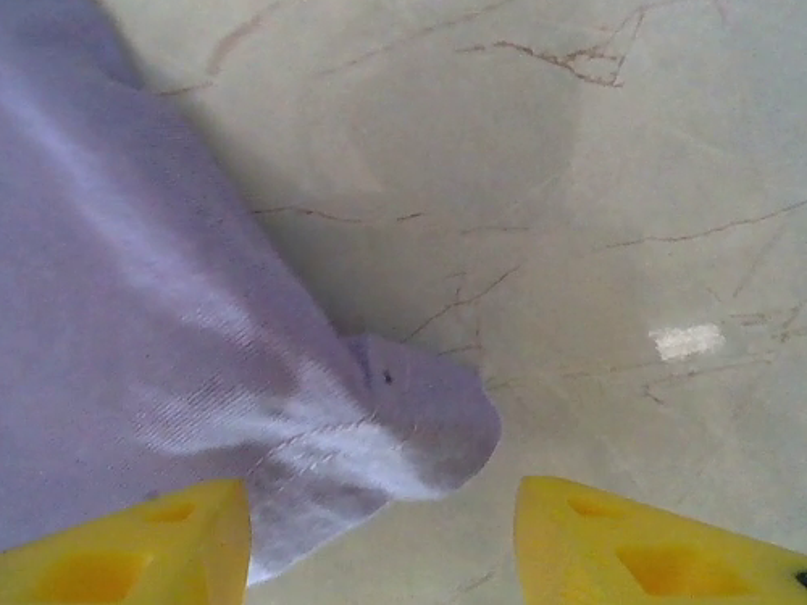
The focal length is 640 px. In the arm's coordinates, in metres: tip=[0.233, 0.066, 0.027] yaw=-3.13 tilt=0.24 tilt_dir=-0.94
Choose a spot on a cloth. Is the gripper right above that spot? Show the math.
Cloth: at (92, 341)
Where the gripper would land: (385, 488)
Offset right in the picture ≈ -0.049 m
Offset up in the picture ≈ 0.021 m
Picture right, in the arm's axes = (cos(yaw), sin(yaw)) = (cos(-3.13), sin(-3.13)) = (-1.000, -0.012)
Picture up, in the arm's axes = (-sin(yaw), cos(yaw)) = (0.012, -1.000)
Move = offset right * picture right + offset up * picture up = -0.049 * (-1.000, -0.012) + 0.021 * (0.012, -1.000) = (0.049, -0.020) m
New position = tip + move = (0.233, 0.066) + (0.049, -0.020) = (0.282, 0.046) m
Distance to move = sqrt(0.049^2 + (-0.020)^2) = 0.053 m
Lined up (within 0.02 m)? 0.053 >= 0.02, so no
